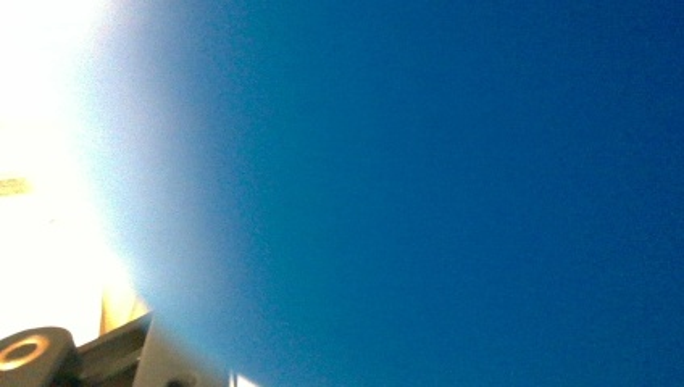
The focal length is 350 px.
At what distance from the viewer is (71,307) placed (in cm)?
34.9

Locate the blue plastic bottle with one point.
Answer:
[450, 184]
